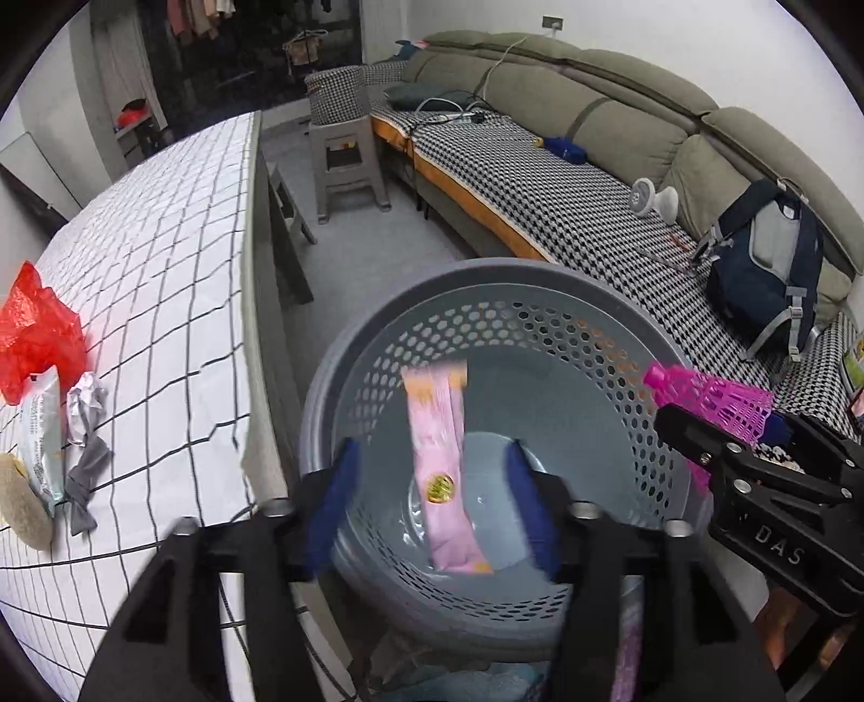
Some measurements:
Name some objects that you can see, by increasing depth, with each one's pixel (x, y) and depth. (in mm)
1. gray plastic basket: [557, 358]; 297 mm
2. gray plastic stool: [344, 155]; 1330 mm

